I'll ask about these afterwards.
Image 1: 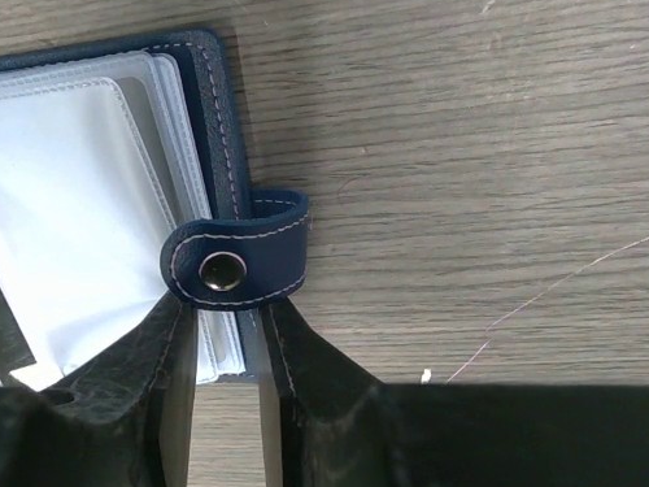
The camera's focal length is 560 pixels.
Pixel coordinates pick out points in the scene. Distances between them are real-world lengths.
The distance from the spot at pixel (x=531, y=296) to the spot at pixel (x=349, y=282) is 0.05 m.
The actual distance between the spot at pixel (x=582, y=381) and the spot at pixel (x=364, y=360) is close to 0.06 m.
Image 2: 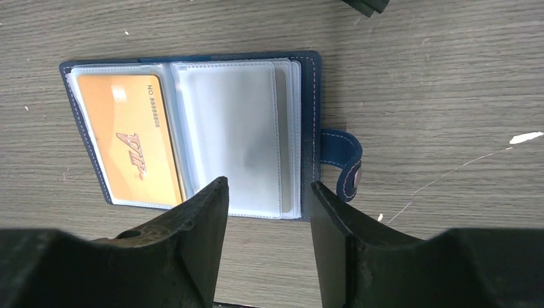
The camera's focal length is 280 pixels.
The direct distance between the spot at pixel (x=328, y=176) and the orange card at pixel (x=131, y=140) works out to 0.12 m.
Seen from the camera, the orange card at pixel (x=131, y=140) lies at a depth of 0.17 m.
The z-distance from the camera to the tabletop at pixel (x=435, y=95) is 0.14 m.
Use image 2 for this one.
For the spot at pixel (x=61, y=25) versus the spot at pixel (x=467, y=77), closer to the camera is the spot at pixel (x=467, y=77).
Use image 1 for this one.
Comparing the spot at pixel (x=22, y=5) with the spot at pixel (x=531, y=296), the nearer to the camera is the spot at pixel (x=22, y=5).
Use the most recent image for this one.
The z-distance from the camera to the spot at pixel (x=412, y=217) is 0.17 m.
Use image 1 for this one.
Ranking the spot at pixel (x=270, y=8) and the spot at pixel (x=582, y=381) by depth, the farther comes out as the spot at pixel (x=582, y=381).
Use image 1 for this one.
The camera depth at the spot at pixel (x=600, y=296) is 0.15 m.
